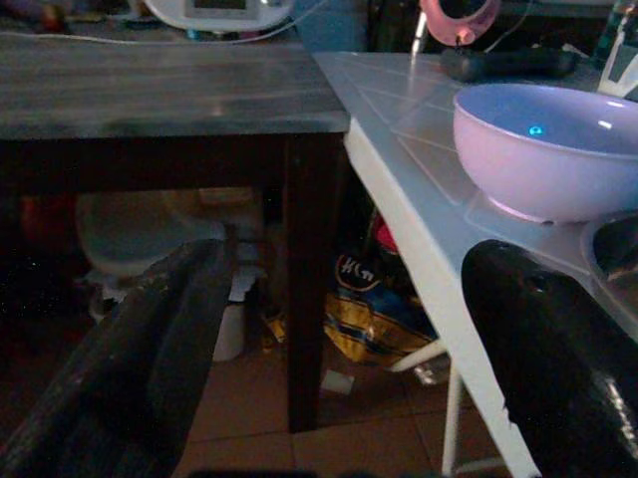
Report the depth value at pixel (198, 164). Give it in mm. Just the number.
421
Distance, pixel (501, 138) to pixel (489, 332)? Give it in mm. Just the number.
165
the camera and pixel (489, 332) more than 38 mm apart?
Yes
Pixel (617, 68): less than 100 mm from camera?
No
